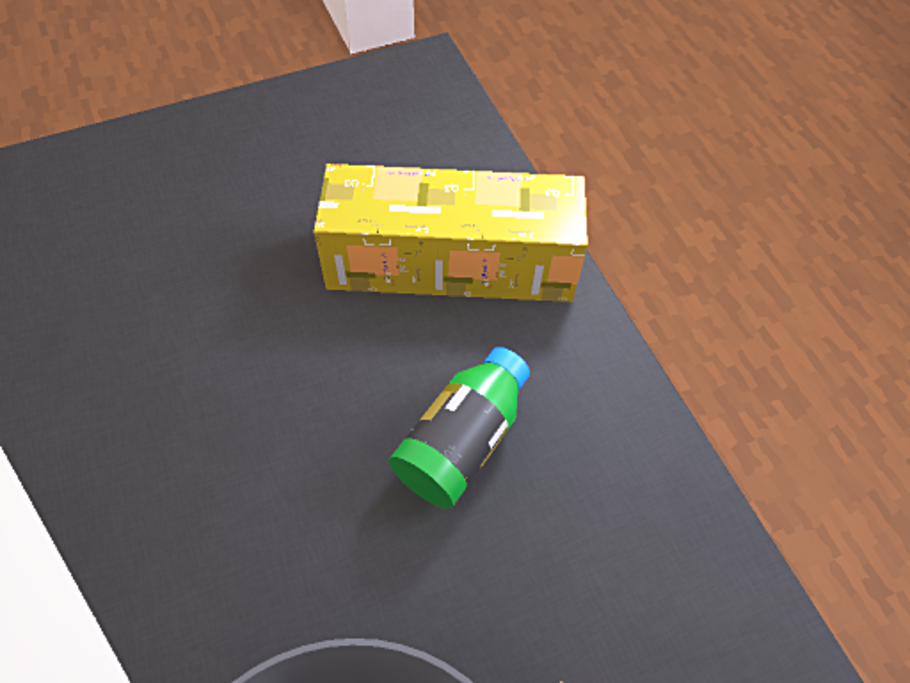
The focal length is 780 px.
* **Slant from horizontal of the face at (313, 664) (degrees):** 85 deg
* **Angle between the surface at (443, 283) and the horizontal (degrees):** 90 deg
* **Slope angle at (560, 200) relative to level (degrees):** 0 deg
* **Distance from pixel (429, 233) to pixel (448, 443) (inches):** 5.8 inches
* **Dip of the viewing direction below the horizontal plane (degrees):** 58 deg
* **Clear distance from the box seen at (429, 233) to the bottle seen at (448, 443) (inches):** 2.4 inches
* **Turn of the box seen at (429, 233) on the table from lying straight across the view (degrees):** 3 deg
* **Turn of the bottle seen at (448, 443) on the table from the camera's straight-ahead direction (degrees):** 33 deg
